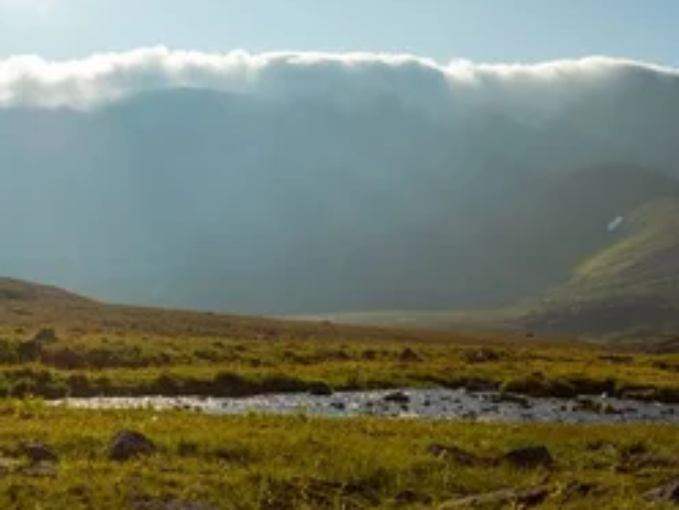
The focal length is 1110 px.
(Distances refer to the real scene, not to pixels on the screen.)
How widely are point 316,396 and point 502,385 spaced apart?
1342 centimetres

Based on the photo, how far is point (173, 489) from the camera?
26.3 m

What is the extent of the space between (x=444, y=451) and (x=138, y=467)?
10.1m

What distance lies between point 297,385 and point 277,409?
11.1 m

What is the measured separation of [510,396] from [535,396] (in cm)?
259

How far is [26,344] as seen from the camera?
68543 millimetres

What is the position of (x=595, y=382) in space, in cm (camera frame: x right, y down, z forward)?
(1673, 834, 7132)

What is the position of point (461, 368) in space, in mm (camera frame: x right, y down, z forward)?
(8433, 7845, 75931)

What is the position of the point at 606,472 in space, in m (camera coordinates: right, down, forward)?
(7.11, 5.80, 29.07)

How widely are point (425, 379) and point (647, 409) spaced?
15245mm

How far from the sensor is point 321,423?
139ft

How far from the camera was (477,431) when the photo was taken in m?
42.3

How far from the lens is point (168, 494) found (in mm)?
25859

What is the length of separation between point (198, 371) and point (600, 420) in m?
23.0

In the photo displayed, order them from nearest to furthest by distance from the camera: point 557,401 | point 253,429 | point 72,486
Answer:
point 72,486, point 253,429, point 557,401

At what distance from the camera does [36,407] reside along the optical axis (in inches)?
1727

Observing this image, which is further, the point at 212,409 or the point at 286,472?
the point at 212,409

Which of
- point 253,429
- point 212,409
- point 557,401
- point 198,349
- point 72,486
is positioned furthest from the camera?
point 198,349

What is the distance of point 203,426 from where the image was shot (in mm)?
38572

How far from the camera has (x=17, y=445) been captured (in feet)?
103

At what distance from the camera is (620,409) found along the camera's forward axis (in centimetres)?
5906

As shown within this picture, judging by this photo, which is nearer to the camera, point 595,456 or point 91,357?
point 595,456

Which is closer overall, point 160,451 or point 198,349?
point 160,451
